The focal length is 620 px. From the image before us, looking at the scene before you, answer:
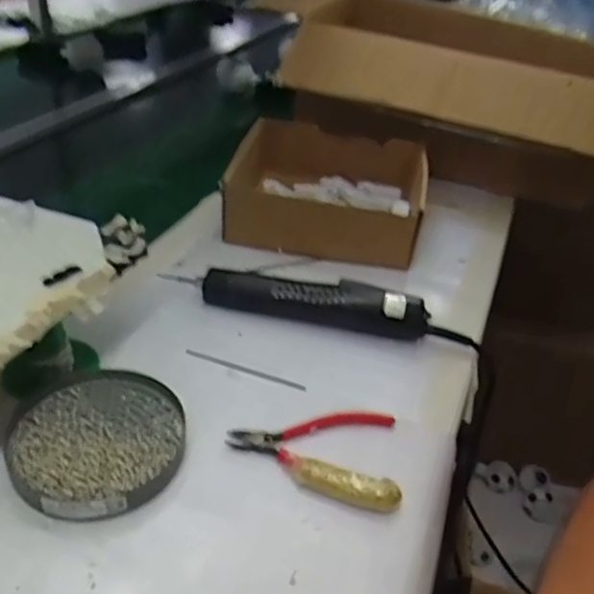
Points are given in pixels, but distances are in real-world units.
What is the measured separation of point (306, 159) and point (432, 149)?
172mm

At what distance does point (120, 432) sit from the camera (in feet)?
1.374

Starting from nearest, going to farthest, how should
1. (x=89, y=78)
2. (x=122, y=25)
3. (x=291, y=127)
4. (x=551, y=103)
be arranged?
(x=291, y=127) < (x=551, y=103) < (x=89, y=78) < (x=122, y=25)

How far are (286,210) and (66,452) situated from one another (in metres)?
0.310

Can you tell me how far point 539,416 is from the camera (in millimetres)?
1444

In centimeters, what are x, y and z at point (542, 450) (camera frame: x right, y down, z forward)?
(60.1, 37.5, 151.5)

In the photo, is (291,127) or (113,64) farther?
(113,64)

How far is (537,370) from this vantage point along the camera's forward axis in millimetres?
1334

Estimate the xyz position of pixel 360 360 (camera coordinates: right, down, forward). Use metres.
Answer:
(0.055, 0.055, 0.532)

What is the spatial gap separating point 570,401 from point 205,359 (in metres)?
1.168

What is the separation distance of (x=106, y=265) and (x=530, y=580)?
1192 millimetres

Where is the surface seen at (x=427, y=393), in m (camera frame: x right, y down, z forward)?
(0.106, 0.079, 0.504)

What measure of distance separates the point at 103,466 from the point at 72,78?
3.160 ft

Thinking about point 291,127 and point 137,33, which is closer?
point 291,127

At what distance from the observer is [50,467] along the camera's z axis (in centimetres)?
38.8

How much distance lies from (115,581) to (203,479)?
0.277 feet

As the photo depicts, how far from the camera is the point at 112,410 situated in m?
0.435

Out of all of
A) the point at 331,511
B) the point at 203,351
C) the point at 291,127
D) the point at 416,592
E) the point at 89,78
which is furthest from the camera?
the point at 89,78

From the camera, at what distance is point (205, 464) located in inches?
16.54

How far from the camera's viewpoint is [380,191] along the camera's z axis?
0.763 meters

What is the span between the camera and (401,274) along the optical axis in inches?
25.25

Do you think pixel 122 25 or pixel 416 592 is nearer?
pixel 416 592

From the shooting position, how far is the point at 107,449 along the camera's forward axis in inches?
15.96
